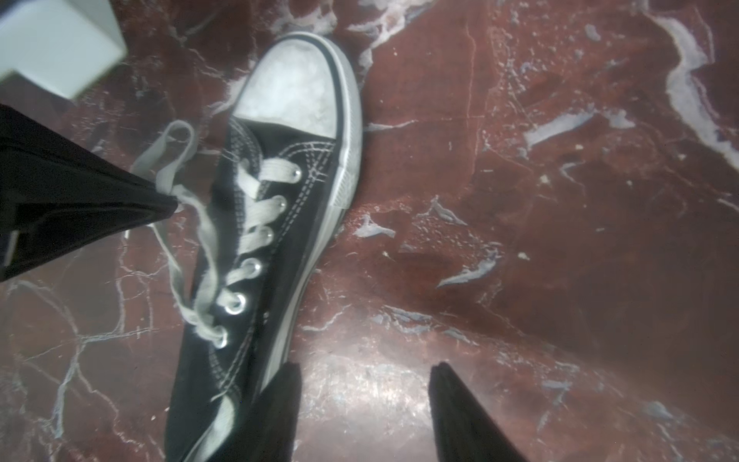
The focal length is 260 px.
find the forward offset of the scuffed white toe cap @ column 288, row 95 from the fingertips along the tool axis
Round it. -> 0.09 metres from the fingertips.
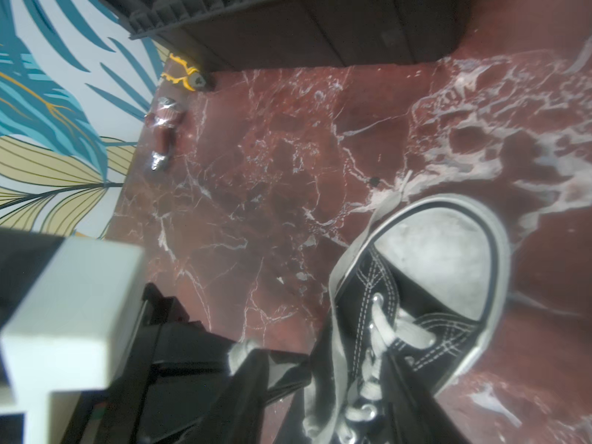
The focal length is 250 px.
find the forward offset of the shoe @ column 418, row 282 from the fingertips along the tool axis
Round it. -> 0.05 metres from the fingertips.
